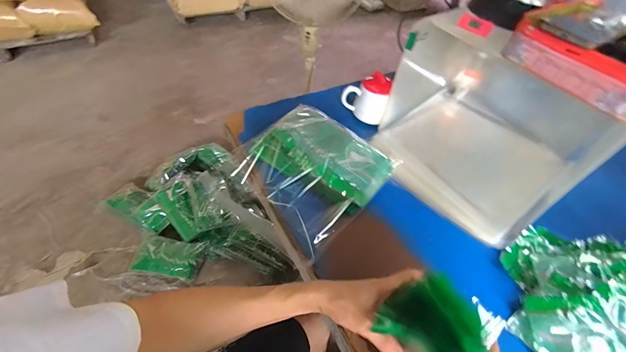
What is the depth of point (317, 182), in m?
0.59
